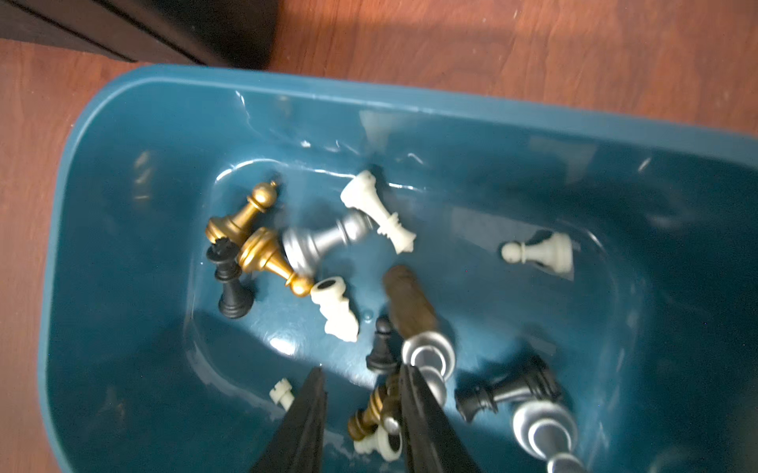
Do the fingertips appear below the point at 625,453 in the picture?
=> No
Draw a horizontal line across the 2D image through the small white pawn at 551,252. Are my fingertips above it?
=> No
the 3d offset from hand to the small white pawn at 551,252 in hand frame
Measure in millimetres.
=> Right by 77mm, then up by 31mm, then forward by 35mm
